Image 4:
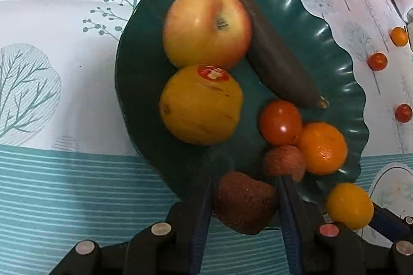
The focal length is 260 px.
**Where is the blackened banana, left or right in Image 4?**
Right.

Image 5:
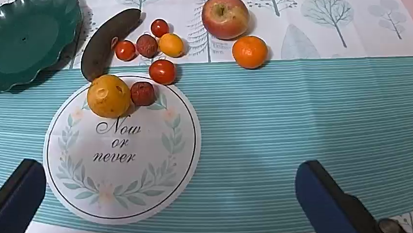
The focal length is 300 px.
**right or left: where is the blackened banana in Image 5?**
Left.

